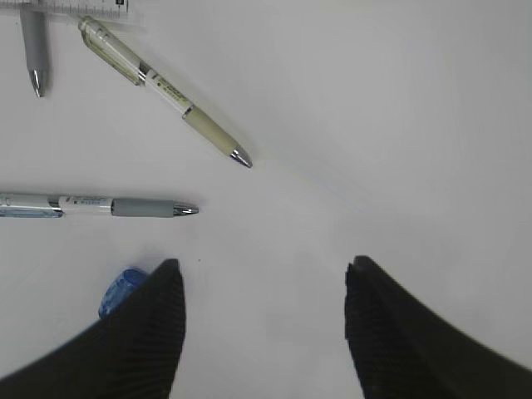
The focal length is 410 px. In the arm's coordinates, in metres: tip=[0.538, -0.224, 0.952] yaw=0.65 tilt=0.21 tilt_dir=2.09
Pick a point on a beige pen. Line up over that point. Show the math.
Beige pen: pixel (167, 91)
Going straight down, the gripper lands at: (253, 169)
Error right in the picture ≈ -0.053 m
Error up in the picture ≈ 0.052 m
Picture right, in the arm's axes = (cos(yaw), sin(yaw)) = (cos(0.65), sin(0.65)) = (0.796, 0.605)
Picture up, in the arm's axes = (-sin(yaw), cos(yaw)) = (-0.605, 0.796)
Move = error right · picture right + error up · picture up = -0.053 · (0.796, 0.605) + 0.052 · (-0.605, 0.796) = (-0.074, 0.009) m
Goal = tip + move = (0.538, -0.224) + (-0.074, 0.009) = (0.464, -0.215) m
Distance to move = √((-0.074)² + 0.009²) = 0.075 m
Lined up to begin with (within 0.02 m)? 0.075 ≥ 0.02, so no
